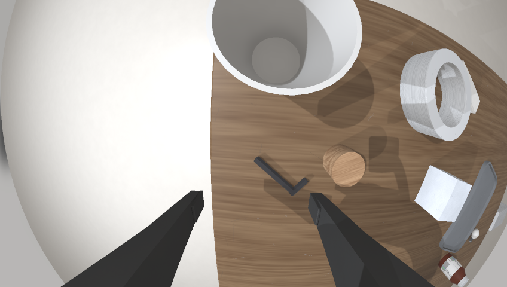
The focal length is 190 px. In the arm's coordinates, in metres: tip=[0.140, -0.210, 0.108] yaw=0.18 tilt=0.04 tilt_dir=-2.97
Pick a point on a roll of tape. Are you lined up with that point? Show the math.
Roll of tape: at (424, 94)
Where the gripper would land: (259, 165)
Offset right in the picture ≈ 0.170 m
Offset up in the picture ≈ 0.089 m
Picture right, in the arm's axes = (cos(yaw), sin(yaw)) = (cos(0.18), sin(0.18)) = (0.984, 0.179)
Picture up, in the arm's axes = (-sin(yaw), cos(yaw)) = (-0.179, 0.984)
Move = offset right * picture right + offset up * picture up = 0.170 * (0.984, 0.179) + 0.089 * (-0.179, 0.984) = (0.151, 0.118) m
New position = tip + move = (0.140, -0.210) + (0.151, 0.118) = (0.291, -0.092) m
Distance to move = sqrt(0.151^2 + 0.118^2) = 0.192 m
Lined up (within 0.02 m)? 0.192 >= 0.02, so no
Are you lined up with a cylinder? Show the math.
Cylinder: at (344, 165)
Where the gripper would land: (259, 165)
Offset right in the picture ≈ 0.082 m
Offset up in the picture ≈ 0.011 m
Picture right, in the arm's axes = (cos(yaw), sin(yaw)) = (cos(0.18), sin(0.18)) = (0.984, 0.179)
Picture up, in the arm's axes = (-sin(yaw), cos(yaw)) = (-0.179, 0.984)
Move = offset right * picture right + offset up * picture up = 0.082 * (0.984, 0.179) + 0.011 * (-0.179, 0.984) = (0.079, 0.026) m
New position = tip + move = (0.140, -0.210) + (0.079, 0.026) = (0.219, -0.184) m
Distance to move = sqrt(0.079^2 + 0.026^2) = 0.083 m
Lined up (within 0.02 m)? 0.083 >= 0.02, so no
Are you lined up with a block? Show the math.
Block: at (442, 194)
Where the gripper would land: (259, 165)
Offset right in the picture ≈ 0.247 m
Offset up in the picture ≈ -0.030 m
Picture right, in the arm's axes = (cos(yaw), sin(yaw)) = (cos(0.18), sin(0.18)) = (0.984, 0.179)
Picture up, in the arm's axes = (-sin(yaw), cos(yaw)) = (-0.179, 0.984)
Move = offset right * picture right + offset up * picture up = 0.247 * (0.984, 0.179) + (-0.030) * (-0.179, 0.984) = (0.248, 0.015) m
New position = tip + move = (0.140, -0.210) + (0.248, 0.015) = (0.388, -0.195) m
Distance to move = sqrt(0.248^2 + 0.015^2) = 0.248 m
Lined up (within 0.02 m)? 0.248 >= 0.02, so no
